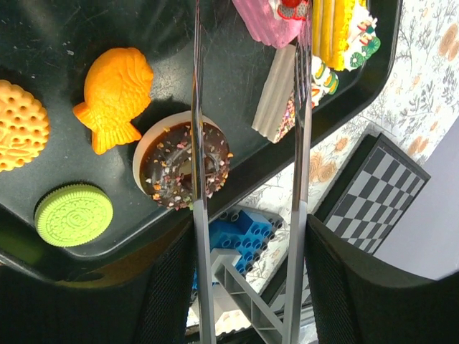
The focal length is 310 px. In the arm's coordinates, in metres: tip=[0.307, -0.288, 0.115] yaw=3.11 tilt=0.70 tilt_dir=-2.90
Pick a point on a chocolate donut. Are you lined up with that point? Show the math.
Chocolate donut: pixel (162, 153)
Going straight down, the gripper lands at: (181, 149)
Gap right in the picture ≈ -0.012 m
Gap up in the picture ≈ 0.000 m
Picture right, in the arm's axes = (cos(yaw), sin(yaw)) = (cos(3.11), sin(3.11)) = (-1.000, 0.032)
Picture up, in the arm's axes = (-sin(yaw), cos(yaw)) = (-0.032, -1.000)
Move = gap right × picture right + gap up × picture up = -0.012 × (-1.000, 0.032) + 0.000 × (-0.032, -1.000) = (0.012, 0.000) m
Target = tip + move = (0.307, -0.288) + (0.012, 0.000) = (0.319, -0.288) m
Length of the move = √(0.012² + 0.000²) = 0.012 m
Lined up (within 0.02 m)? 0.012 < 0.02, so yes
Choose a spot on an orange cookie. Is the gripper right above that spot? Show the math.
Orange cookie: pixel (0, 123)
Going straight down, the gripper lands at: (181, 149)
Gap right in the picture ≈ -0.078 m
Gap up in the picture ≈ 0.036 m
Picture right, in the arm's axes = (cos(yaw), sin(yaw)) = (cos(3.11), sin(3.11)) = (-1.000, 0.032)
Picture up, in the arm's axes = (-sin(yaw), cos(yaw)) = (-0.032, -1.000)
Move = gap right × picture right + gap up × picture up = -0.078 × (-1.000, 0.032) + 0.036 × (-0.032, -1.000) = (0.077, -0.038) m
Target = tip + move = (0.307, -0.288) + (0.077, -0.038) = (0.384, -0.326) m
Length of the move = √(0.077² + (-0.038)²) = 0.086 m
Lined up (within 0.02 m)? 0.086 ≥ 0.02, so no
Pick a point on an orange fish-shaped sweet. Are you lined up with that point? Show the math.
Orange fish-shaped sweet: pixel (120, 73)
Going straight down, the gripper lands at: (181, 149)
Gap right in the picture ≈ -0.021 m
Gap up in the picture ≈ 0.048 m
Picture right, in the arm's axes = (cos(yaw), sin(yaw)) = (cos(3.11), sin(3.11)) = (-1.000, 0.032)
Picture up, in the arm's axes = (-sin(yaw), cos(yaw)) = (-0.032, -1.000)
Move = gap right × picture right + gap up × picture up = -0.021 × (-1.000, 0.032) + 0.048 × (-0.032, -1.000) = (0.019, -0.049) m
Target = tip + move = (0.307, -0.288) + (0.019, -0.049) = (0.326, -0.337) m
Length of the move = √(0.019² + (-0.049)²) = 0.053 m
Lined up (within 0.02 m)? 0.053 ≥ 0.02, so no
